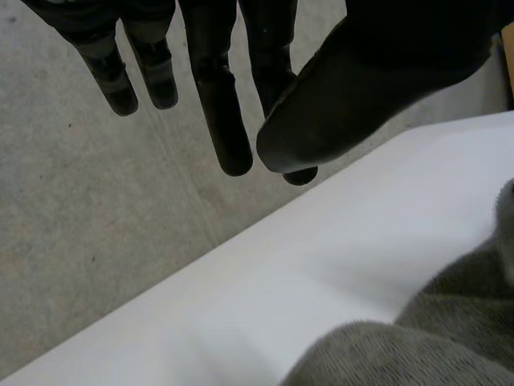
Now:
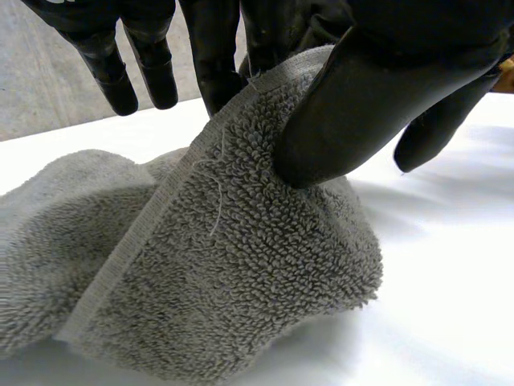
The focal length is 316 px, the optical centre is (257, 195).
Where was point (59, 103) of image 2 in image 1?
[208, 225]
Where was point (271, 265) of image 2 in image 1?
out of view
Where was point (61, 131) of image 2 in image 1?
[216, 253]
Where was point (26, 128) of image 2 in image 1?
[186, 257]
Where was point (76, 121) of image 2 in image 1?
[224, 237]
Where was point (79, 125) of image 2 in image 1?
[228, 242]
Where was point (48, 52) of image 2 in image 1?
[193, 182]
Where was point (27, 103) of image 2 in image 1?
[183, 234]
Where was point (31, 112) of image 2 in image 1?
[188, 241]
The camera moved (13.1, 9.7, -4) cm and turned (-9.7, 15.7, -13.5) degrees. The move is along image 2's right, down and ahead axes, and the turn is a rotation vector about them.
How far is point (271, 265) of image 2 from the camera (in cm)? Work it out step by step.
Same point in image 1: out of view, so can't triangulate
Depth by eye ~ 11.9 cm
